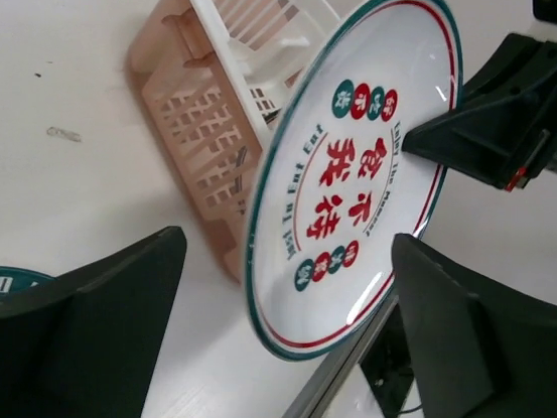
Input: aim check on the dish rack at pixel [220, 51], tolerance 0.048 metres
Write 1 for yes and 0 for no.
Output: 0
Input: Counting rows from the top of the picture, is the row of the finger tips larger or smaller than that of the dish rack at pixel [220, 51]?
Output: larger
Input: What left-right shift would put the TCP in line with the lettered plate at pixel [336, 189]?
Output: 0.025 metres to the right
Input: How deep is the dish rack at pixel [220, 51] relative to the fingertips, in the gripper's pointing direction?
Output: roughly 0.232 metres
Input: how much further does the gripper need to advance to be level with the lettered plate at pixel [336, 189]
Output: roughly 0.058 metres
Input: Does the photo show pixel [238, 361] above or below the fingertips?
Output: below
